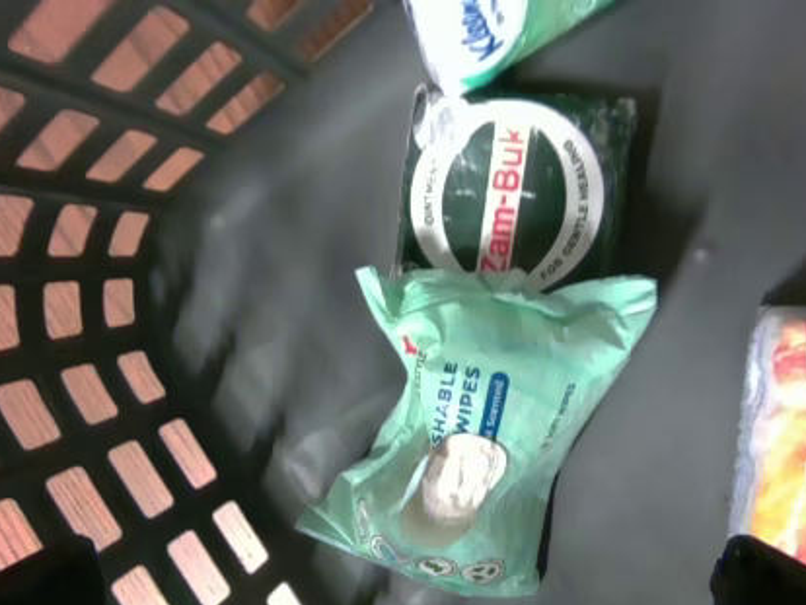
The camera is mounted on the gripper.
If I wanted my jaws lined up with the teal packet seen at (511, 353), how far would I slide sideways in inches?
right: 1.1 in
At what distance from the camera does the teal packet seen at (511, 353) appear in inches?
around 6.2 in
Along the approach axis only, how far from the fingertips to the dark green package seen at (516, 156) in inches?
around 4.5 in
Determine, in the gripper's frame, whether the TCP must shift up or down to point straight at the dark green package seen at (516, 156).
up
